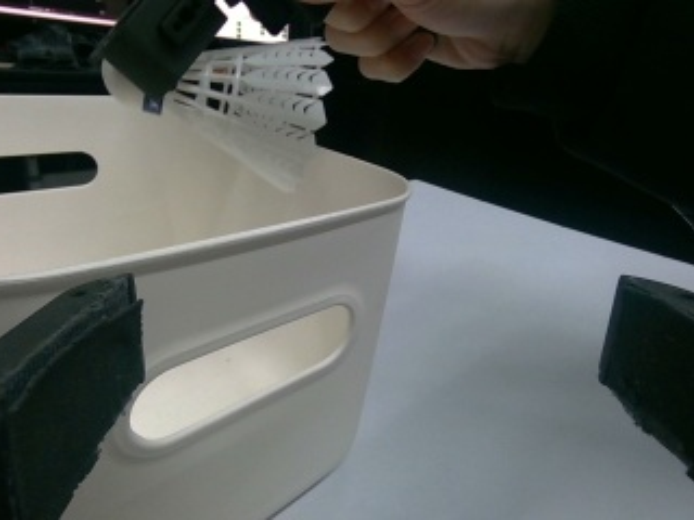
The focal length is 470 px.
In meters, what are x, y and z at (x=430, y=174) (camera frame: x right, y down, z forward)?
(0.188, -0.195, 1.077)

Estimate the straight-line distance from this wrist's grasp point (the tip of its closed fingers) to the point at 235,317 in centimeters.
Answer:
4.9

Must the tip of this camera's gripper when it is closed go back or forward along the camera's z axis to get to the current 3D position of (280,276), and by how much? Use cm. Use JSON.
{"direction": "forward", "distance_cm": 3.6}

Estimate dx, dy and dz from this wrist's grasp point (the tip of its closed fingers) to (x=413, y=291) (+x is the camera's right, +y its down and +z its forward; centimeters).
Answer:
(5.4, 2.1, 31.7)

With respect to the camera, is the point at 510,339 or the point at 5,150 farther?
the point at 510,339

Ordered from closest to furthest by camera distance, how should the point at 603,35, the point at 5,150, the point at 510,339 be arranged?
the point at 603,35 < the point at 5,150 < the point at 510,339

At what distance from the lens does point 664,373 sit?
0.241ft

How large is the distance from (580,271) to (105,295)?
0.528 meters

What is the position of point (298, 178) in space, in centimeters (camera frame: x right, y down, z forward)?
(-2.0, -3.2, 18.8)

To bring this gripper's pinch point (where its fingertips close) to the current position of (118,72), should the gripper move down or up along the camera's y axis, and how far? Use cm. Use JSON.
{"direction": "up", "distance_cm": 7.6}

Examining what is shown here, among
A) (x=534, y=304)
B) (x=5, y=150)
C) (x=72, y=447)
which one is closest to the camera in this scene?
(x=72, y=447)

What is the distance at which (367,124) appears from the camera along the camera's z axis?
1.175 metres

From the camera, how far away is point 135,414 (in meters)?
0.256

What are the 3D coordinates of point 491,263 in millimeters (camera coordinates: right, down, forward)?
(152, 3, 504)

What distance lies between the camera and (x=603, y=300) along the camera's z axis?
17.89 inches

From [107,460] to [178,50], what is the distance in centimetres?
13.3

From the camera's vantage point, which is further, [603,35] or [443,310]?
[443,310]

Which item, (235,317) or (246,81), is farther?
(246,81)

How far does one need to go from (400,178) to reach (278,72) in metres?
0.067

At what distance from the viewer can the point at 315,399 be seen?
199 mm

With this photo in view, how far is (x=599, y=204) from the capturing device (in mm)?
834

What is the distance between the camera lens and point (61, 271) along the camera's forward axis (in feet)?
0.308

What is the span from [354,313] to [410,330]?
19.0 cm

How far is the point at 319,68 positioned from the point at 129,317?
13.5cm

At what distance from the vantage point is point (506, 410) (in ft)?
0.983

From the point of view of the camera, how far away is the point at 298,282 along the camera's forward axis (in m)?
0.157

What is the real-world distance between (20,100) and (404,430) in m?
0.310
